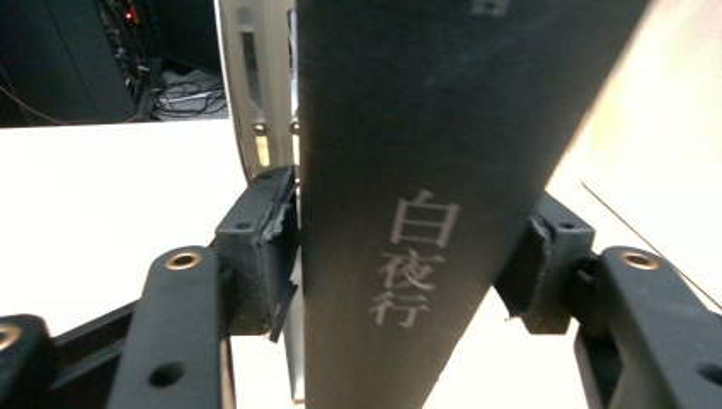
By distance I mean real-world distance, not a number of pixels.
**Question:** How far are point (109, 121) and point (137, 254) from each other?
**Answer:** 133.6 centimeters

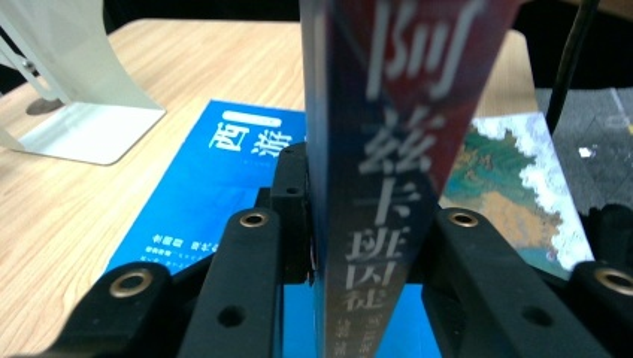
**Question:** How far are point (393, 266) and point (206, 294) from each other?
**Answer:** 3.9 centimeters

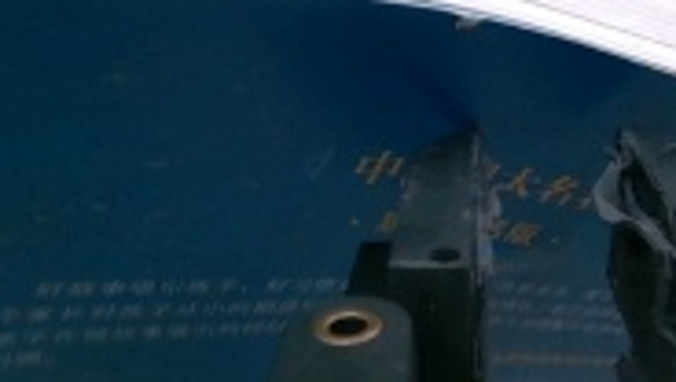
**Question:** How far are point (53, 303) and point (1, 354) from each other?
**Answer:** 1.1 centimeters

